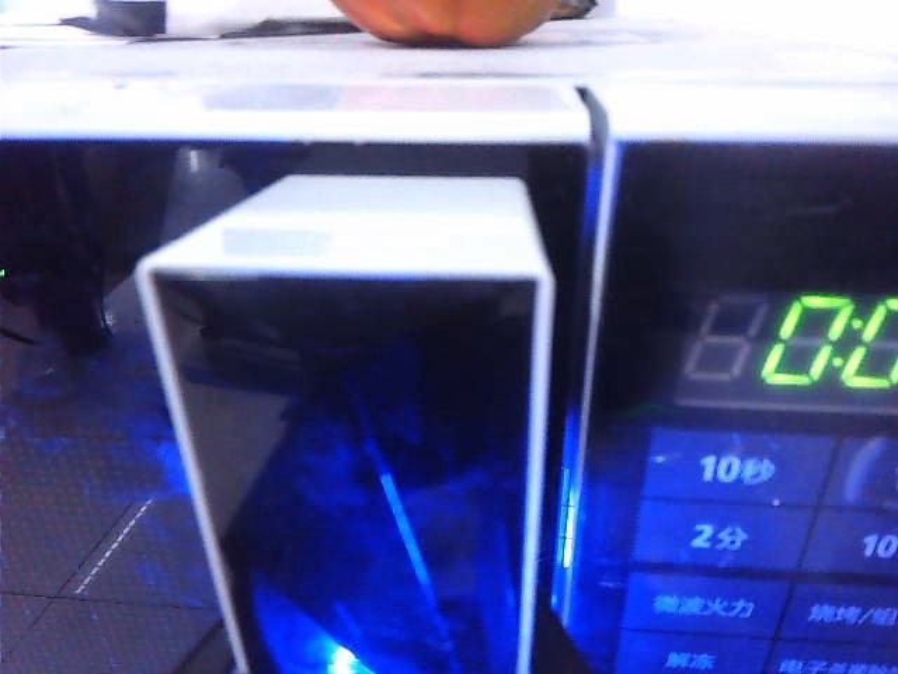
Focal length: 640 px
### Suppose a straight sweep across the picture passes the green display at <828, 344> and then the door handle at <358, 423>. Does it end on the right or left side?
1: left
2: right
1: left

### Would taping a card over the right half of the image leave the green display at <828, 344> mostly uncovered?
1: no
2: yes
1: no

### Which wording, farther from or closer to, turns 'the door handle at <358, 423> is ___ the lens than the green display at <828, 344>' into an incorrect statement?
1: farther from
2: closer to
1: farther from

